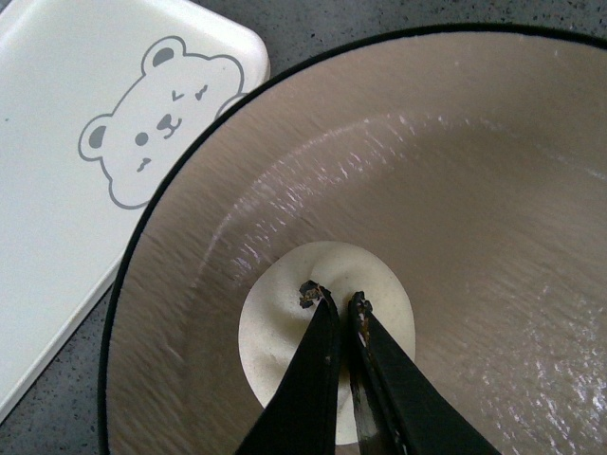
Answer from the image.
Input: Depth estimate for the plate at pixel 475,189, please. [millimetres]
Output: 141 mm
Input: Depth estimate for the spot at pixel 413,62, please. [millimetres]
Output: 140 mm
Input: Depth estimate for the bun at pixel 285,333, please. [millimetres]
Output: 98 mm
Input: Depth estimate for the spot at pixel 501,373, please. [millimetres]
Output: 121 mm
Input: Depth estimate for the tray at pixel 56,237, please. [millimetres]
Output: 236 mm
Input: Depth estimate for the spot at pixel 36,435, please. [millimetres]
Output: 200 mm
